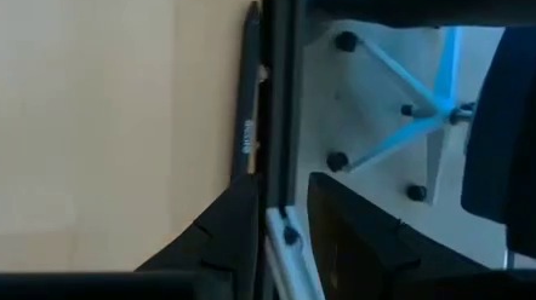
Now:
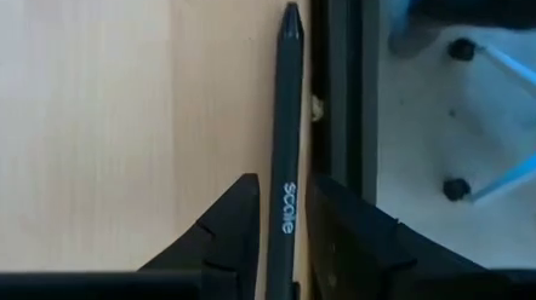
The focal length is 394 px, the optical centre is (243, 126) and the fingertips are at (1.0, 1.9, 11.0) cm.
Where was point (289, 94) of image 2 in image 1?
[249, 78]
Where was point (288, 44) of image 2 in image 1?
[250, 30]
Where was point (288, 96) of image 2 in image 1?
[248, 79]
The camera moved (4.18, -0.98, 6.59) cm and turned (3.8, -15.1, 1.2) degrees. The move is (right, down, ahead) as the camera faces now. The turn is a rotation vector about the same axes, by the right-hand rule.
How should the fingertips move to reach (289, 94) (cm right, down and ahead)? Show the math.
In image 1: (249, 78)
Lens distortion: small
Without the rotation = (249, 78) rotated by (-3.8, 15.1, -1.2) degrees = (355, 102)
Disparity in x = 355 − 289 = 66 px
Pixels from centre = 355 − 243 = 112 px
Depth = (focal length × move right − pixels from centre × move ahead) / disparity = (394 × 4.18 − 112 × 6.59) / 66 = (1646.92 − 738.08) / 66 = 908.84 / 66 = 13.8 cm
Right of the camera = (x − centre x) × depth / focal length = (289 − 243) × 13.8 / 394 = 1.6 cm
Down from the camera = (y − centre y) × depth / focal length = (94 − 126) × 13.8 / 394 = -1.1 cm
Offset = (right, down, depth) − fingertips = (1.6, -1.1, 13.8) − (1.0, 1.9, 11.0) = (0.6, -3.0, 2.8) cm
Would the fingertips close on that exact spot? no
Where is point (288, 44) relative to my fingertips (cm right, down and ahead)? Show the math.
In image 1: (250, 30)
Lens distortion: small
Without the rotation = (250, 30) rotated by (-3.8, 15.1, -1.2) degrees = (354, 53)
Disparity in x = 354 − 288 = 66 px
Pixels from centre = 354 − 243 = 111 px
Depth = (focal length × move right − pixels from centre × move ahead) / disparity = (394 × 4.18 − 111 × 6.59) / 66 = (1646.92 − 731.49) / 66 = 915.43 / 66 = 13.9 cm
Right of the camera = (x − centre x) × depth / focal length = (288 − 243) × 13.9 / 394 = 1.6 cm
Down from the camera = (y − centre y) × depth / focal length = (44 − 126) × 13.9 / 394 = -2.9 cm
Offset = (right, down, depth) − fingertips = (1.6, -2.9, 13.9) − (1.0, 1.9, 11.0) = (0.6, -4.8, 2.9) cm
Would the fingertips close on that exact spot? no
